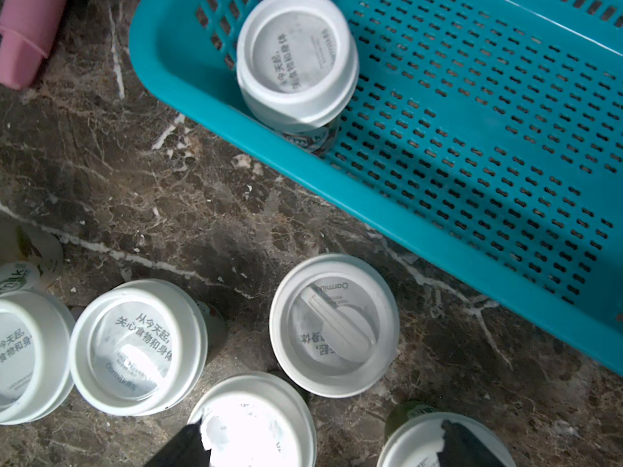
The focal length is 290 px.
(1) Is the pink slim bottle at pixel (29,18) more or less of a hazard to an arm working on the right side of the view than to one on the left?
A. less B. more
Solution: A
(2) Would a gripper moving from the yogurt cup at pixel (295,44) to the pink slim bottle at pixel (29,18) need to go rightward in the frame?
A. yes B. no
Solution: B
